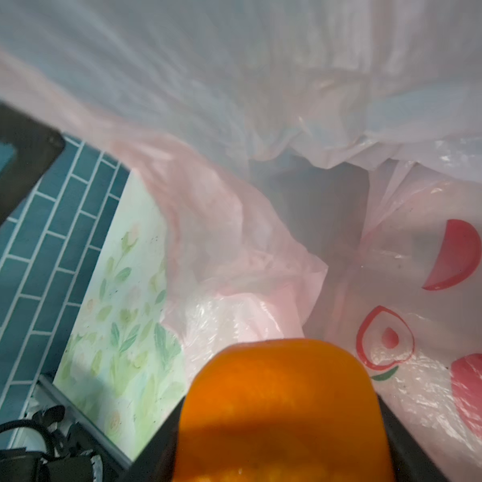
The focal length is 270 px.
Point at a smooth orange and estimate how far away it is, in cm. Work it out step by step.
Location: (282, 417)
Edges: (182, 410), (379, 410)
Apparent size = 379 - 182 = 197 px
Real size ~ 5.4 cm
Depth = focal length * real size / apparent size = 270 * 5.4 / 197 = 7.4 cm
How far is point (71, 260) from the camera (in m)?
0.606
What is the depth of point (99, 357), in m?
0.468
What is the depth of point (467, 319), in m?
0.206
